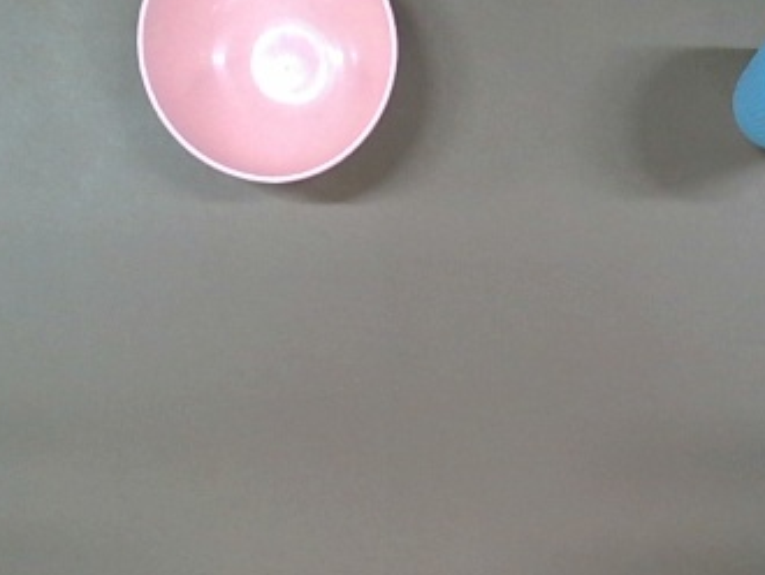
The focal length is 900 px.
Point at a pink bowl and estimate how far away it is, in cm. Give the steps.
Position in the image: (265, 40)
Endpoints: (137, 45), (395, 45)
Span in the image = 395 - 137 = 258 px
Actual span ≈ 13.5 cm
Depth = focal length * actual span / span in the image = 900 * 13.5 / 258 = 47.1 cm
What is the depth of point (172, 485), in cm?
56.2
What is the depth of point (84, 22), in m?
0.513
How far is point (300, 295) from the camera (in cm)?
53.9
